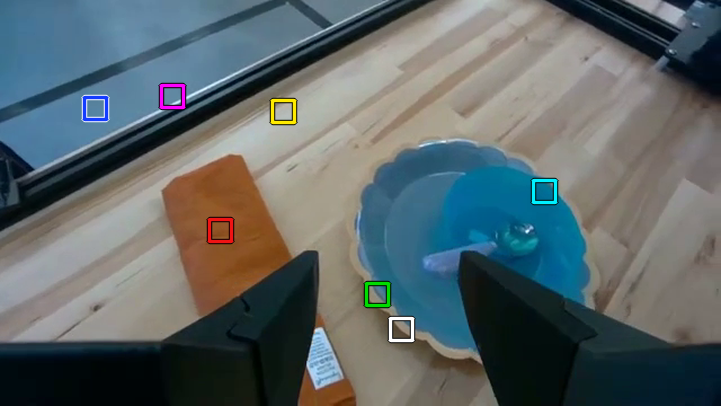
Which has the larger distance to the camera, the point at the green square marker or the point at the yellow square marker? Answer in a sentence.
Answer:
Out of the point at the green square marker and the point at the yellow square marker, the one further from the camera is the point at the yellow square marker.
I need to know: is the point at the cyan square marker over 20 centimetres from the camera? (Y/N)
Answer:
Y
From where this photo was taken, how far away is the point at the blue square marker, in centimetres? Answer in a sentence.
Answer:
The estimated depth of the point at the blue square marker from the camera is 162.6 centimetres.
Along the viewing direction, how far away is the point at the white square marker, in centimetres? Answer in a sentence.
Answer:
Looking through the camera, the point at the white square marker is about 28.6 centimetres away.
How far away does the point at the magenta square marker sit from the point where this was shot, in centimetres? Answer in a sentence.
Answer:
The distance between the camera and the point at the magenta square marker comes out to 170.7 centimetres.
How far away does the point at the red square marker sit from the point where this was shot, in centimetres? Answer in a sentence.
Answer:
The z-distance from the camera to the point at the red square marker is 29.9 centimetres.
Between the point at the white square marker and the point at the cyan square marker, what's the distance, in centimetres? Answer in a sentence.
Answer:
The Euclidean distance from the point at the white square marker to the point at the cyan square marker measures 18.5 centimetres.
